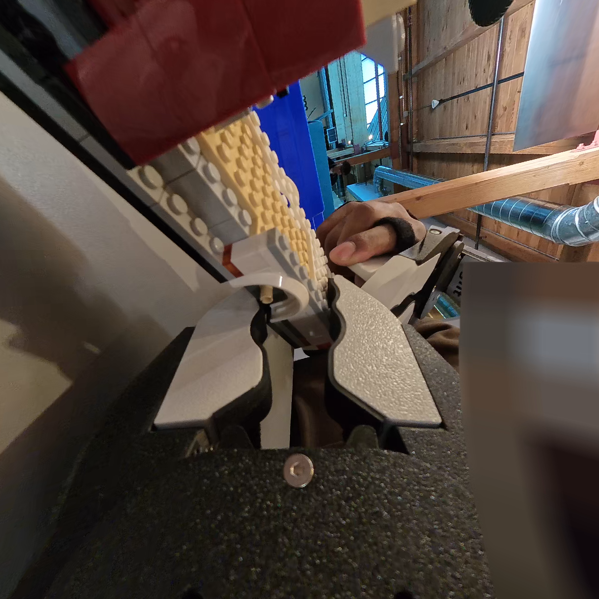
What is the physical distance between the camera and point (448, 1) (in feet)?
11.705

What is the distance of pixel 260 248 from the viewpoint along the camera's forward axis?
0.247 feet

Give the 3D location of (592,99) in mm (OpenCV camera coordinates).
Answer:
(1842, -1258, 1579)

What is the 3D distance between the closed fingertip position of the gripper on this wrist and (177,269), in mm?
76

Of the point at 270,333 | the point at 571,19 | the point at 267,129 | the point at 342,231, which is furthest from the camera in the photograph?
the point at 571,19

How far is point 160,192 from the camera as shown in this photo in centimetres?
6.2

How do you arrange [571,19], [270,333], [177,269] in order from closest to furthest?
[177,269] < [270,333] < [571,19]

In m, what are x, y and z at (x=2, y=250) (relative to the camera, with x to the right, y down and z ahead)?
(-0.085, -0.014, 0.072)

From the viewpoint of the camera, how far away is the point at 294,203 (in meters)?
0.121

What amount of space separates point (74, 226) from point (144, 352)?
0.190 ft

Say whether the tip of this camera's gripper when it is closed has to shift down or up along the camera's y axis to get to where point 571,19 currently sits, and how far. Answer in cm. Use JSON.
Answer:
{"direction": "up", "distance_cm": 155.9}

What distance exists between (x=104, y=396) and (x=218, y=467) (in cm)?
7.1

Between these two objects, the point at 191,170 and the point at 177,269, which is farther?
the point at 177,269

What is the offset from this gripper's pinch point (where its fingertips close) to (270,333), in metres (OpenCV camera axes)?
(-0.037, 0.054, 0.183)

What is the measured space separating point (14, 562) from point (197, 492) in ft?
0.202

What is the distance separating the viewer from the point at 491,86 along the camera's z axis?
3127 millimetres

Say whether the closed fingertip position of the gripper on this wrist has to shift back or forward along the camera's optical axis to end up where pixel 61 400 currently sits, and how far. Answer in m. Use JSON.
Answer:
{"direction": "back", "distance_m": 0.065}

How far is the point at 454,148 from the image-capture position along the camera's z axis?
12.191ft

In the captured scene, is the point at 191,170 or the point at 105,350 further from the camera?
the point at 105,350

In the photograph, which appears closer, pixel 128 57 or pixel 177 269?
pixel 128 57

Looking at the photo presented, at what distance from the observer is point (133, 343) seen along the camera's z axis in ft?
0.364

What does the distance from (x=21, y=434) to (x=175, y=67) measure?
0.097 meters

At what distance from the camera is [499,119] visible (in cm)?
312.3

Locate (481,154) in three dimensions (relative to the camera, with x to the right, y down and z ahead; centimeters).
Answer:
(249.4, -198.5, 344.3)

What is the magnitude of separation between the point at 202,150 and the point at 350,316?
72 millimetres

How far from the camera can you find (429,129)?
15.620ft

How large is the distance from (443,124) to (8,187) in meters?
5.771
